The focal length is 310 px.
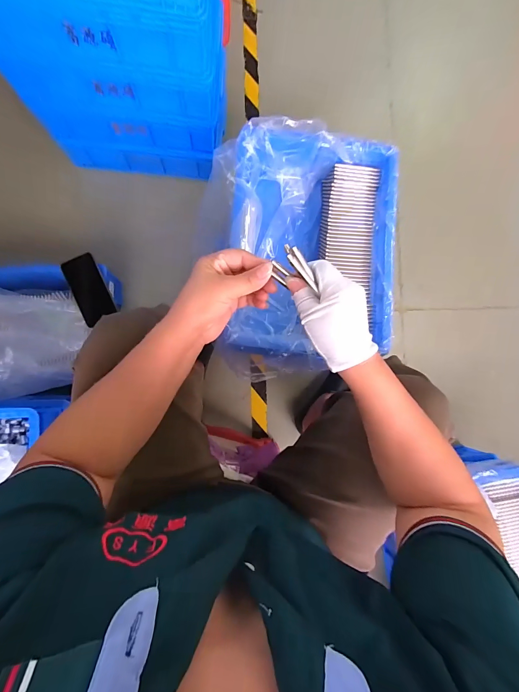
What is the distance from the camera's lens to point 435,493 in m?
0.329

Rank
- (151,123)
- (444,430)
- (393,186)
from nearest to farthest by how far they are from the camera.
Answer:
(444,430) < (393,186) < (151,123)

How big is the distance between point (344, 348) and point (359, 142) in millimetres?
477

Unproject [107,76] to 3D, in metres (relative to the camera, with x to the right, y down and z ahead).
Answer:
(-0.291, -0.516, 0.592)

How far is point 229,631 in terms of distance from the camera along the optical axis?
0.659 feet

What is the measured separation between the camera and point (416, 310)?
0.883 meters

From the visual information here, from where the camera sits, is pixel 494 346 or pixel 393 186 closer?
pixel 393 186

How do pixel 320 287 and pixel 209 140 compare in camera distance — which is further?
pixel 209 140

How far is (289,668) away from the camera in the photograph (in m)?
0.170

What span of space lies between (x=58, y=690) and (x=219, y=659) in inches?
3.38

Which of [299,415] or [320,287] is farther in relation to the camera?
[299,415]

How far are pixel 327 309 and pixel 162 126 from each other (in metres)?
0.657

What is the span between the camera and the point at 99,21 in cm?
49.3

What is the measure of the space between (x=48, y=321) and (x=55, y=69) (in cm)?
47.5

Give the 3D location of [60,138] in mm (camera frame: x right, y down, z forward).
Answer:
(-460, -478, 711)

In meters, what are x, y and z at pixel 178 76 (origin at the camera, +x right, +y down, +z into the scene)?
(-0.149, -0.498, 0.571)

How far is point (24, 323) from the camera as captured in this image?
641 millimetres

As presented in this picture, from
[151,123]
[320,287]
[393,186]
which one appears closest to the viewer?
[320,287]

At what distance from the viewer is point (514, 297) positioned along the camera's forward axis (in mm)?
1037

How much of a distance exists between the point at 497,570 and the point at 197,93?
32.78 inches

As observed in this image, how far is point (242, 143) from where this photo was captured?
556 millimetres

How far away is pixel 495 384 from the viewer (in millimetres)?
1074

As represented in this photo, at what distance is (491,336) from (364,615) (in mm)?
1158
